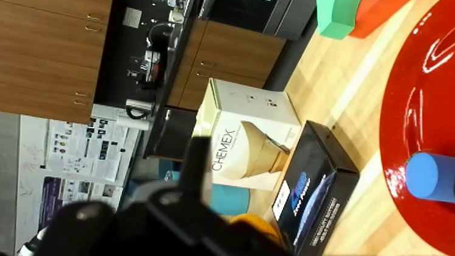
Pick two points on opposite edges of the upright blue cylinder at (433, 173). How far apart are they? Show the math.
Real span ≈ 3.8 cm
Edge pixels: (430, 200), (436, 154)
Span in the image = √((436 − 430)² + (200 − 154)²) = 46 px
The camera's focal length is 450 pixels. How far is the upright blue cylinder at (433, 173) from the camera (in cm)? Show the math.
Distance from the camera = focal length × real span ÷ span in the image = 450 × 3.8 ÷ 46 = 37.2 cm
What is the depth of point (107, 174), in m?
4.991
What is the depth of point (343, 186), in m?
0.599
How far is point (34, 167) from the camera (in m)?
4.802
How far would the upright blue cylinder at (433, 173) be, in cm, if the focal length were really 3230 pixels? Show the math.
Distance from the camera = focal length × real span ÷ span in the image = 3230 × 3.8 ÷ 46 = 266.8 cm
